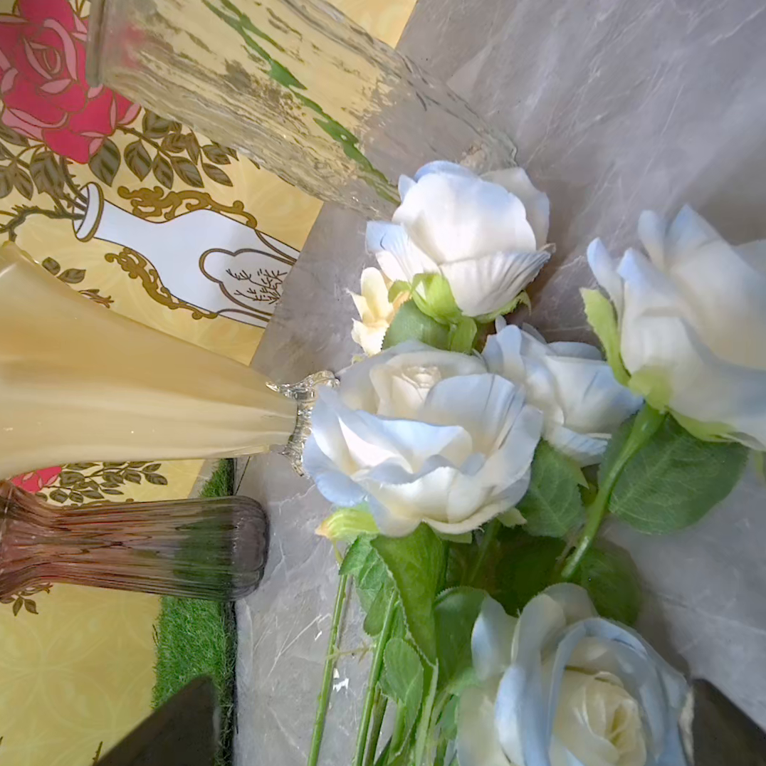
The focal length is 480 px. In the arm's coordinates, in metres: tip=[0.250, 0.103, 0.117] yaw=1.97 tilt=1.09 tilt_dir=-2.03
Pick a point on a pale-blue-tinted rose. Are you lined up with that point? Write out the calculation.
Pale-blue-tinted rose: at (579, 723)
Going straight down, the gripper lands at: (707, 651)
Error right in the picture ~ -0.014 m
Error up in the picture ~ -0.015 m
Picture right, in the arm's axes = (cos(yaw), sin(yaw)) = (cos(1.97), sin(1.97)) = (-0.389, 0.921)
Picture up, in the arm's axes = (-sin(yaw), cos(yaw)) = (-0.921, -0.389)
Move = error right * picture right + error up * picture up = -0.014 * (-0.389, 0.921) + (-0.015) * (-0.921, -0.389) = (0.019, -0.007) m
Target = tip + move = (0.250, 0.103) + (0.019, -0.007) = (0.269, 0.096) m
Length of the move = sqrt(0.019**2 + (-0.007)**2) = 0.02025 m
Lined up (within 0.02 m)? 0.02025 >= 0.02, so no
